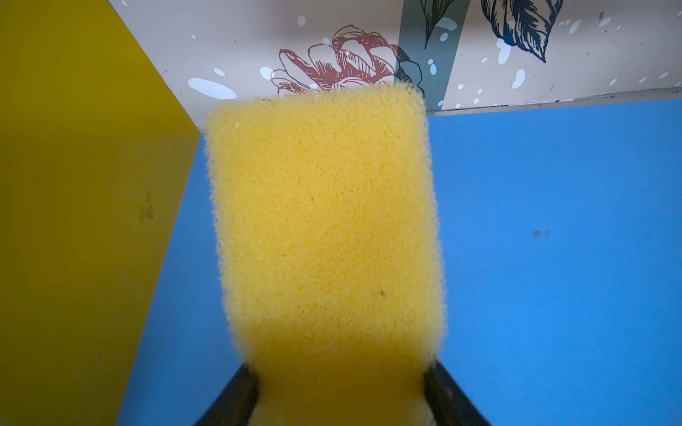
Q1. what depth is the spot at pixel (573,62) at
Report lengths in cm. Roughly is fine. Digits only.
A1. 37

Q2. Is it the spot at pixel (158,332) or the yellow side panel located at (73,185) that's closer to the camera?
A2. yellow side panel located at (73,185)

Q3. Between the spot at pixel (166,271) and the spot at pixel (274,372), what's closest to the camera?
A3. spot at pixel (274,372)

